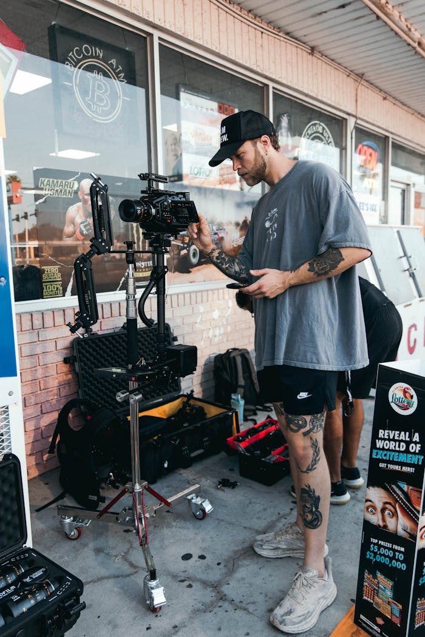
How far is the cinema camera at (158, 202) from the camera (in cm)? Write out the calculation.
Endpoints: (138, 177), (198, 217)
Actual size ≈ 30.4 cm
Size in the image = √((198 − 138)² + (217 − 177)²) = 72 px
Focal length ≈ 470 px
Depth = focal length × actual size ÷ size in the image = 470 × 30.4 ÷ 72 = 198.4 cm
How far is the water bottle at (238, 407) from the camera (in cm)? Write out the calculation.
Endpoints: (239, 394), (239, 425)
Actual size ≈ 26.4 cm
Size in the image = 425 − 394 = 31 px
Depth = focal length × actual size ÷ size in the image = 470 × 26.4 ÷ 31 = 400.3 cm
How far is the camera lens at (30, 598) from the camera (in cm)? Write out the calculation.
Endpoints: (3, 615), (58, 582)
Actual size ≈ 20.6 cm
Size in the image = √((58 − 3)² + (615 − 582)²) = 64 px
Depth = focal length × actual size ÷ size in the image = 470 × 20.6 ÷ 64 = 151.3 cm
